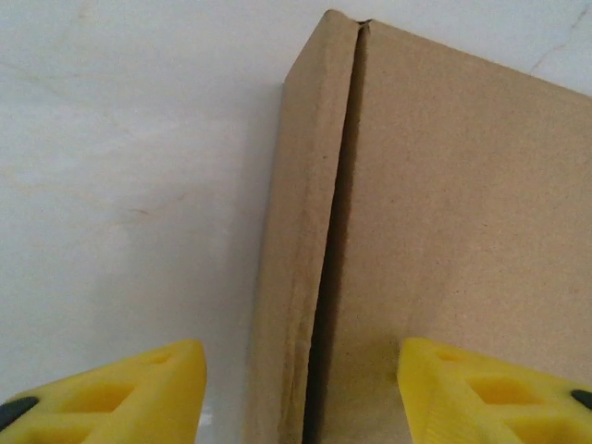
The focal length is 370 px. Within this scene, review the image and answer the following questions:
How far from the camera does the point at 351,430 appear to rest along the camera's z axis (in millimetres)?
96

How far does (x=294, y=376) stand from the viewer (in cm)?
9.0

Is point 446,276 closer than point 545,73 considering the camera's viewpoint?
Yes

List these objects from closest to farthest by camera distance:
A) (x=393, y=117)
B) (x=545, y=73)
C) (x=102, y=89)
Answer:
(x=393, y=117)
(x=102, y=89)
(x=545, y=73)

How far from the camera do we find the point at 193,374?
0.279ft

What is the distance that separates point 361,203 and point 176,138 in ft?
0.232

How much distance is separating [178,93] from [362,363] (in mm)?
104

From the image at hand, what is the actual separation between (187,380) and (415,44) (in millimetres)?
102

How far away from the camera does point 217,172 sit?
13.0 centimetres

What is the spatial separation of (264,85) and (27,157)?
8.1 cm

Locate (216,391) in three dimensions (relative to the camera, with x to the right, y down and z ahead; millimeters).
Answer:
(-29, 62, 132)

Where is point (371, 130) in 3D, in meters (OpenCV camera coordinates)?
(0.019, -0.023, 0.093)

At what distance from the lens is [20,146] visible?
11.1cm

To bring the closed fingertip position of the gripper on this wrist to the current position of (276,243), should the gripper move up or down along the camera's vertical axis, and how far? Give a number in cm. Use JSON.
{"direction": "up", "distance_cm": 2.8}

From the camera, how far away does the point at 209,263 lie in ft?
0.426

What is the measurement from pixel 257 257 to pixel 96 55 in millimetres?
86

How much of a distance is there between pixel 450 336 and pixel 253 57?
0.116m

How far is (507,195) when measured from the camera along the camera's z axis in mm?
109

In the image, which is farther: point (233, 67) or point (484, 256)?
point (233, 67)

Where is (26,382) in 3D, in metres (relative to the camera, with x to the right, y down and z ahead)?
(-0.085, 0.050, 0.113)

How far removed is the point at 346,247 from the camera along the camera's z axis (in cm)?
9.3

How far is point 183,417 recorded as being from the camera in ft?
0.257

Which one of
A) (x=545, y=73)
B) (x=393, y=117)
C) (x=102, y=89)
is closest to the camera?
(x=393, y=117)

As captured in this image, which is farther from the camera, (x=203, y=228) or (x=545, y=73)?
(x=545, y=73)

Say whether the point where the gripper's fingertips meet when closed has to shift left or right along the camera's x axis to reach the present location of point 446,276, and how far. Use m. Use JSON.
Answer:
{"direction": "right", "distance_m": 0.041}

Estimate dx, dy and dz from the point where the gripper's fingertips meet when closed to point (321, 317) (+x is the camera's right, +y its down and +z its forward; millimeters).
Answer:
(5, -10, 2)

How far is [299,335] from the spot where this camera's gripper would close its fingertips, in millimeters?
8
